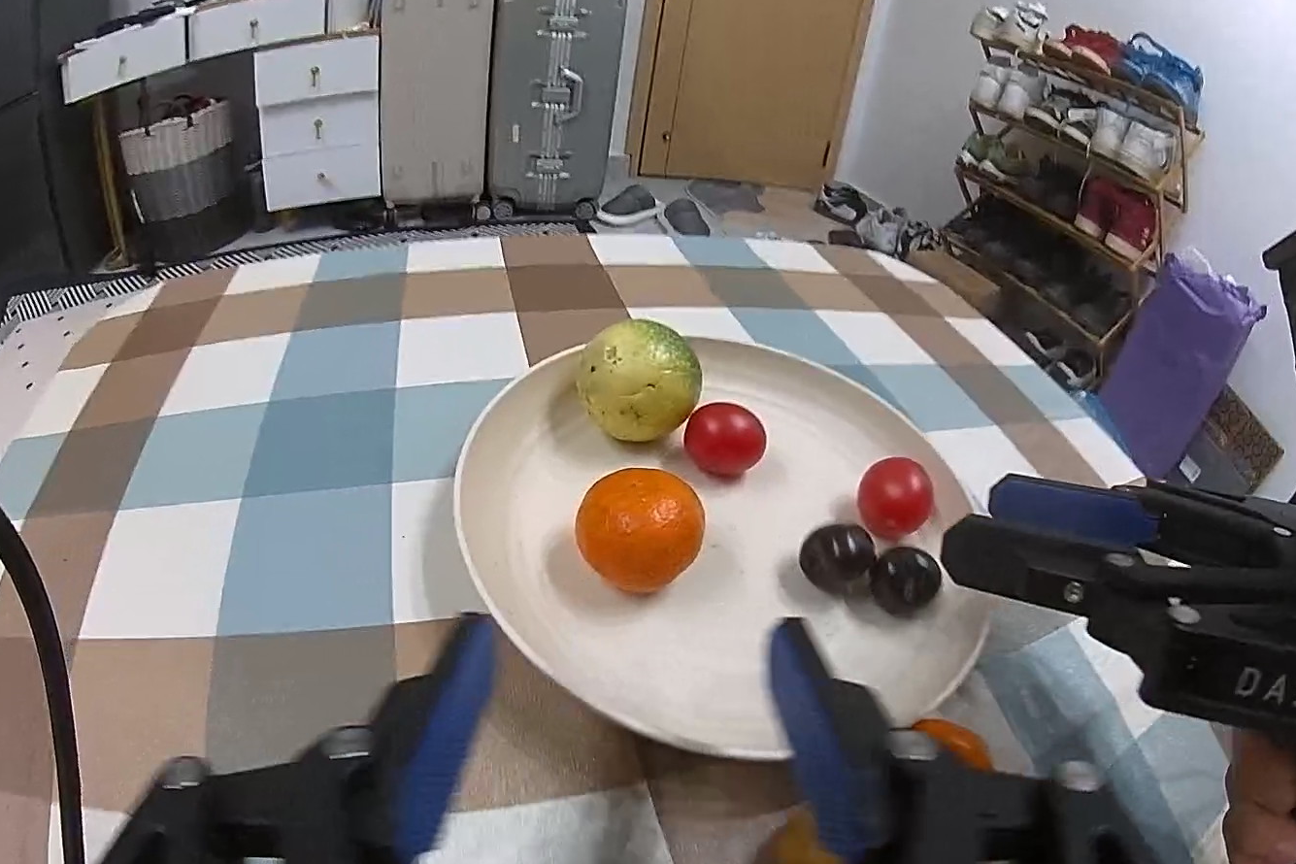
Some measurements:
Of the green-yellow citrus and the red tomato at <723, 439>, the narrower object in reality is the red tomato.
The way the green-yellow citrus must go, vertically in the frame, to land at the orange at <641, 529> is down.
